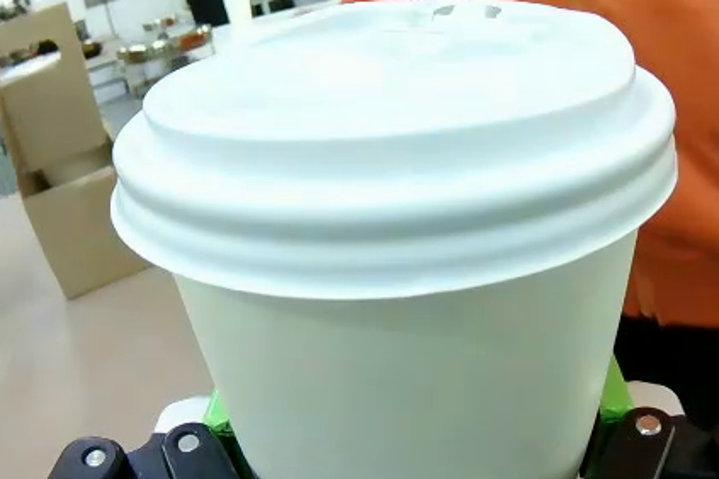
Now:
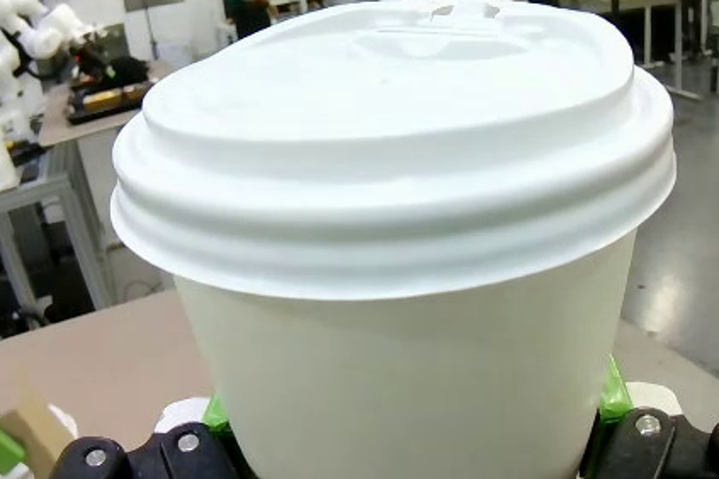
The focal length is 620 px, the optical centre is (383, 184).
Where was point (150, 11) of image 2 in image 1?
[110, 5]
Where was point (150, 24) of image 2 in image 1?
[111, 18]
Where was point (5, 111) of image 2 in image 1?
out of view
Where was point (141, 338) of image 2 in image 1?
out of view
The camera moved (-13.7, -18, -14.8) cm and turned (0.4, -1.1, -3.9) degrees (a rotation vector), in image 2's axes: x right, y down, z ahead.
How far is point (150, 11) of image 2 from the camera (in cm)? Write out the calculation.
Match in image 1: (110, 5)
Lens distortion: too large to triangulate
Depth ≈ 592.0 cm
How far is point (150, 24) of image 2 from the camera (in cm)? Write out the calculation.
Match in image 1: (111, 18)
Lens distortion: too large to triangulate
Depth ≈ 594.3 cm
